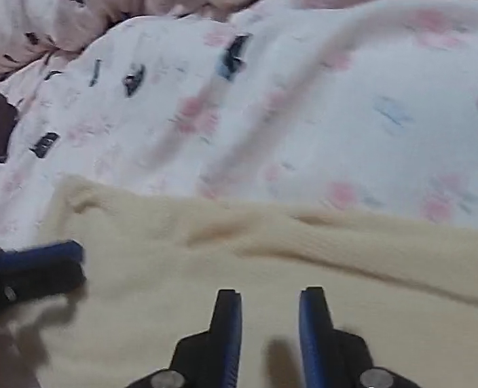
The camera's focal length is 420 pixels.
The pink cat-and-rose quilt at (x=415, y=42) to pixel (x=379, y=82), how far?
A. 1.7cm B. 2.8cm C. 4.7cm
B
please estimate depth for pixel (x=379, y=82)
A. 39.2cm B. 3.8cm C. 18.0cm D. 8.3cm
C
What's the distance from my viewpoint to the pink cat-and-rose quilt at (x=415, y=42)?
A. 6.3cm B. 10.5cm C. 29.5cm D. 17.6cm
D
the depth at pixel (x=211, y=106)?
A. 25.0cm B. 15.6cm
A
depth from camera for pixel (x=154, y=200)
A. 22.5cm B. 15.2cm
A
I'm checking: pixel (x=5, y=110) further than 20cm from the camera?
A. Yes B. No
A
